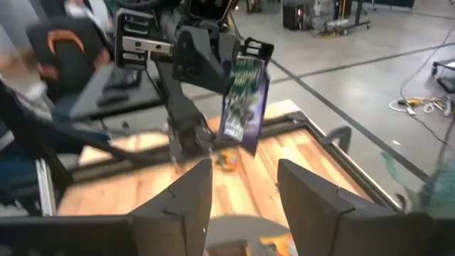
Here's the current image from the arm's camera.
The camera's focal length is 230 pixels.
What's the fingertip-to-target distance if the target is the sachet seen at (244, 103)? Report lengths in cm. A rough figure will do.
Roughly 8 centimetres.
